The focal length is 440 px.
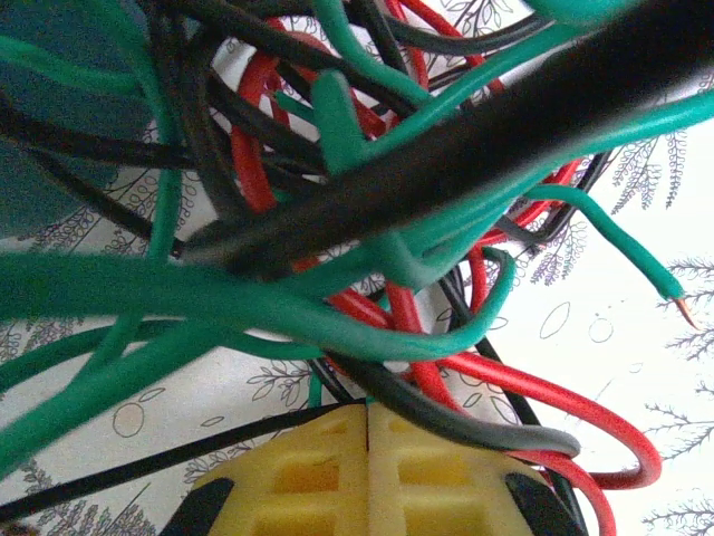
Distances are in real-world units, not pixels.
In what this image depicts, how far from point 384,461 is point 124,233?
9.0 cm

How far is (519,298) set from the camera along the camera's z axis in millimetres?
108

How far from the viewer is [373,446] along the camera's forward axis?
0.238ft

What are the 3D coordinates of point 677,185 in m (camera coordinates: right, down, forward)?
(0.081, -0.021, 0.110)

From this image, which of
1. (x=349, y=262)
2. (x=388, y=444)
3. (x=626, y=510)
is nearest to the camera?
(x=349, y=262)

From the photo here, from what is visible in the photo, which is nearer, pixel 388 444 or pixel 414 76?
pixel 388 444

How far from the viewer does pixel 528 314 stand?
0.352 feet

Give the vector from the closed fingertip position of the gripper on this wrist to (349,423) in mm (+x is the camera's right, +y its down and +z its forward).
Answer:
(-4, -5, -12)

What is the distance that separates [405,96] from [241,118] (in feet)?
0.104

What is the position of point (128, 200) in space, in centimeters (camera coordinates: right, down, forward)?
(-6.2, -1.8, 11.5)

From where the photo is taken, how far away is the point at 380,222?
0.041m

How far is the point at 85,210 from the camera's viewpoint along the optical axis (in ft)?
0.377

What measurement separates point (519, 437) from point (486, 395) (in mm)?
36

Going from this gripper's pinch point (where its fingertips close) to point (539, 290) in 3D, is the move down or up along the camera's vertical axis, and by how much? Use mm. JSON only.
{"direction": "up", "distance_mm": 29}

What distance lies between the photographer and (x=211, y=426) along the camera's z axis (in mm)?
107

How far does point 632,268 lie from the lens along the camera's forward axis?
0.108m

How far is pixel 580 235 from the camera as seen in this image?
0.359 feet

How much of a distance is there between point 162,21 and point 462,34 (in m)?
0.083

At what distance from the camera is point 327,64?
0.073 m

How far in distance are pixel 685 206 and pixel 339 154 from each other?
4.16 inches

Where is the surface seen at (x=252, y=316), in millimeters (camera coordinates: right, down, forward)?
(-12, 5, 47)

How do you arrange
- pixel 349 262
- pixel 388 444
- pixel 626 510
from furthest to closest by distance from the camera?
pixel 626 510
pixel 388 444
pixel 349 262

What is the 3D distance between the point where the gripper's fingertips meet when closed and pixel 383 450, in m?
0.024

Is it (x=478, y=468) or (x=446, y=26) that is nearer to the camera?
(x=478, y=468)

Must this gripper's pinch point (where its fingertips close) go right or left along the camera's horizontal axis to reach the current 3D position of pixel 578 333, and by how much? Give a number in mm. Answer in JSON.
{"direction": "right", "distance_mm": 52}

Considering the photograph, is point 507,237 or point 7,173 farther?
point 507,237

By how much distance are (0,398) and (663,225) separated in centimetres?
16.9
